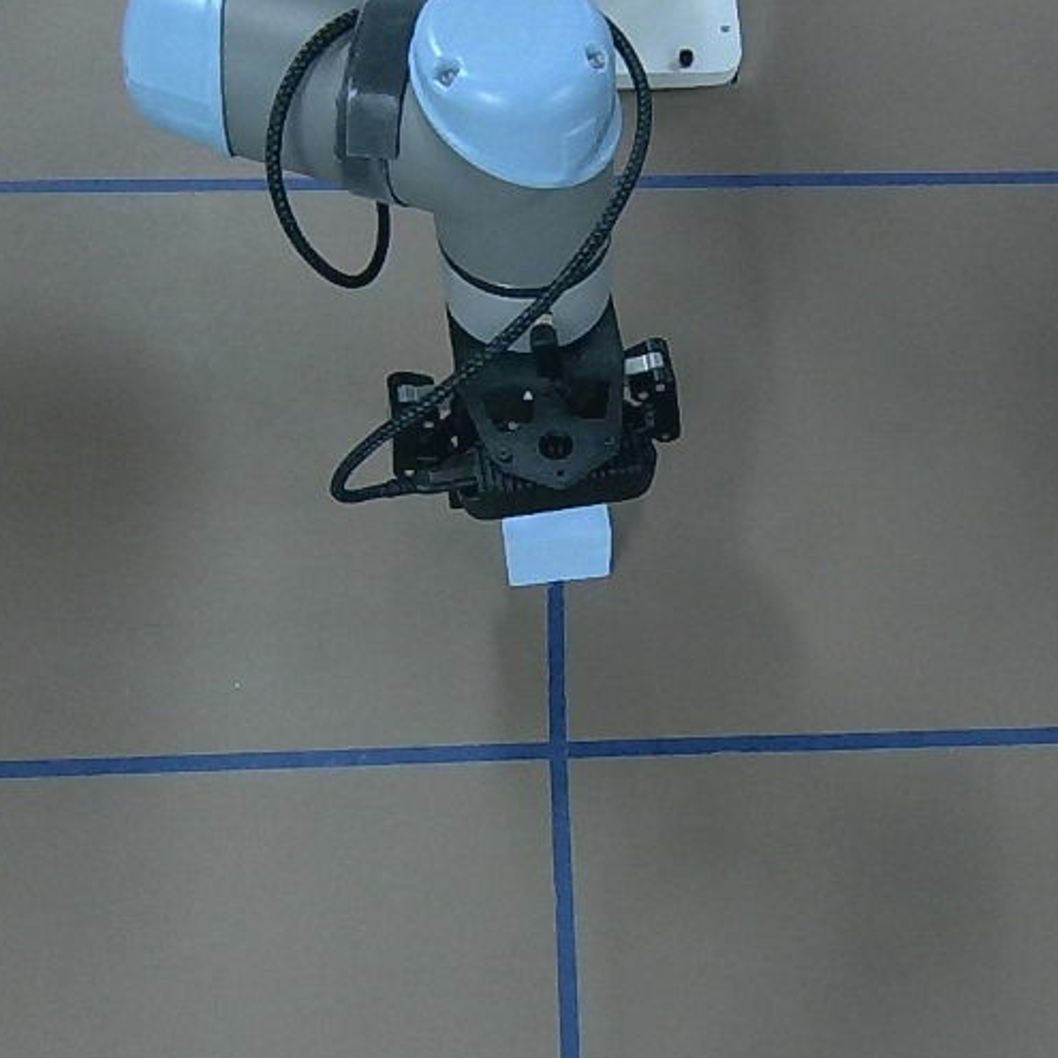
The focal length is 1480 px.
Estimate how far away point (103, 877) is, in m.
0.79
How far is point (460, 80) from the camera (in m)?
0.53
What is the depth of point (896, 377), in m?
0.95
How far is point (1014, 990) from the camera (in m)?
0.79
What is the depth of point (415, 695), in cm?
84.4
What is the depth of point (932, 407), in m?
0.94
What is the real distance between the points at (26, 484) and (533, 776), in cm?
35.4
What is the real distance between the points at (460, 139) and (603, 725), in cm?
39.1
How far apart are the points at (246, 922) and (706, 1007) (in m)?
0.25
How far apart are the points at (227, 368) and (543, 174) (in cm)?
43.9
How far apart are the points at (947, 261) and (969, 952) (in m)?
0.45
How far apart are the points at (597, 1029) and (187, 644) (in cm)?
31.9
